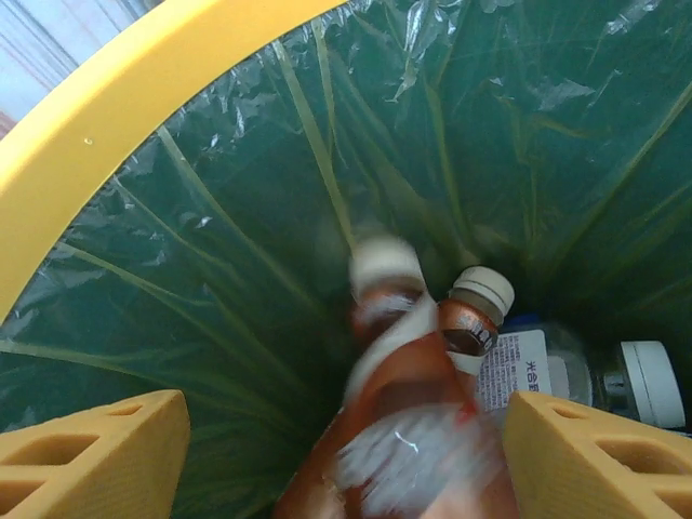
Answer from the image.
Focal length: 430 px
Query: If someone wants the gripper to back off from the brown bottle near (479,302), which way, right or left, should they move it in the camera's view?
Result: Left
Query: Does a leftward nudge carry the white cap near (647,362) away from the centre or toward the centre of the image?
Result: Toward the centre
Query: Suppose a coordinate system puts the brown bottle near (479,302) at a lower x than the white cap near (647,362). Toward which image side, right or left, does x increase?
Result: Right
